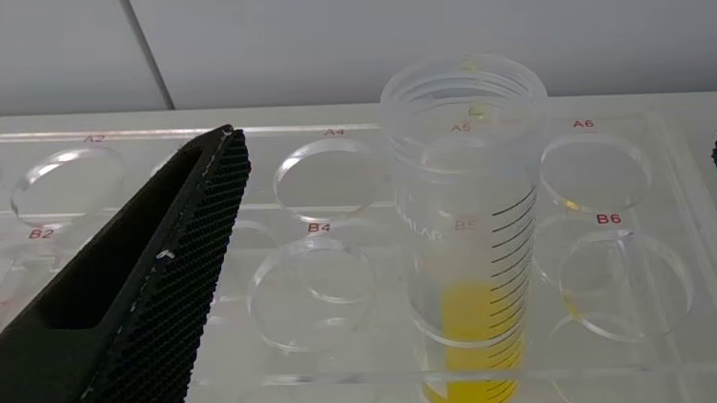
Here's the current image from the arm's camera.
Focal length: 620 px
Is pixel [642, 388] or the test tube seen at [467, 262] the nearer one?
The test tube seen at [467, 262]
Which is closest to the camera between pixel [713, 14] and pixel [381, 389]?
Pixel [381, 389]
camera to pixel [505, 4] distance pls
About 275 mm
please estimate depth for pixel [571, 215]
About 213 mm
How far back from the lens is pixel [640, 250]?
About 205 mm
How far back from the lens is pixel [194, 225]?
About 104 mm
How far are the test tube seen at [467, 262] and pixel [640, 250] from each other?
About 112 mm
